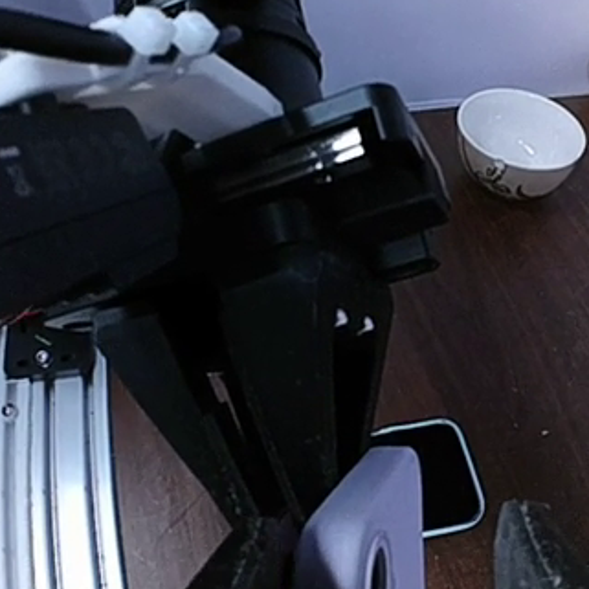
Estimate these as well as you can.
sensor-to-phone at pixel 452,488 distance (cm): 35.7
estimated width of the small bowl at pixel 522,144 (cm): 11.4
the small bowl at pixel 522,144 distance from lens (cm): 57.1
